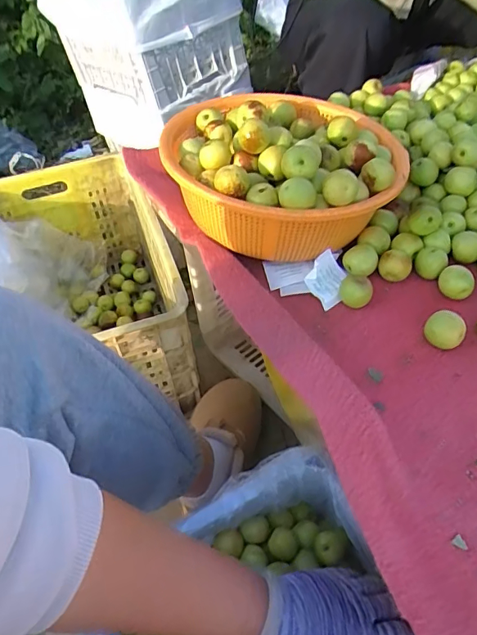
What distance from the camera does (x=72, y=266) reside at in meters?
1.016

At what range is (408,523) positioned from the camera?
1.151 ft

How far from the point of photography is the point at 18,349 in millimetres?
391

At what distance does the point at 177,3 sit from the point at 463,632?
124.5cm

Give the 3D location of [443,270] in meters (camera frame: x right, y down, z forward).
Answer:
(0.214, -0.049, 0.505)

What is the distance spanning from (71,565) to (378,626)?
258mm

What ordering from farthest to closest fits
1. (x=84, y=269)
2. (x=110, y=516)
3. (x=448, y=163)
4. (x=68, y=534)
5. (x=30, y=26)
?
(x=30, y=26) → (x=84, y=269) → (x=448, y=163) → (x=110, y=516) → (x=68, y=534)

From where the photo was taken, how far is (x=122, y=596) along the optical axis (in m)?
0.309

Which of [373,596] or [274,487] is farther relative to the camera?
[274,487]

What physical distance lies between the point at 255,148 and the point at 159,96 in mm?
786

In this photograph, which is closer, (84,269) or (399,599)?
(399,599)

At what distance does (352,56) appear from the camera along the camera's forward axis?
84.6 centimetres

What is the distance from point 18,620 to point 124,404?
244mm

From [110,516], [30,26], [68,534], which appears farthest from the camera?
[30,26]

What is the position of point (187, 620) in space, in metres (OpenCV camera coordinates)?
(-0.034, 0.206, 0.329)

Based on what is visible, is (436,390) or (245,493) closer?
(436,390)

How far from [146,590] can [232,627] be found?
3.00 inches

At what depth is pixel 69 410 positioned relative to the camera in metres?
0.419

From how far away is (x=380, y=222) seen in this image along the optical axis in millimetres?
559

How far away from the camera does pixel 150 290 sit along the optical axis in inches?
41.51

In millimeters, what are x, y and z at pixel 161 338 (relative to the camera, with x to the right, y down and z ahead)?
(-109, 30, 690)

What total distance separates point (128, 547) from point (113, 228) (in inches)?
34.45

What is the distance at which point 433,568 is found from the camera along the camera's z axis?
13.17 inches
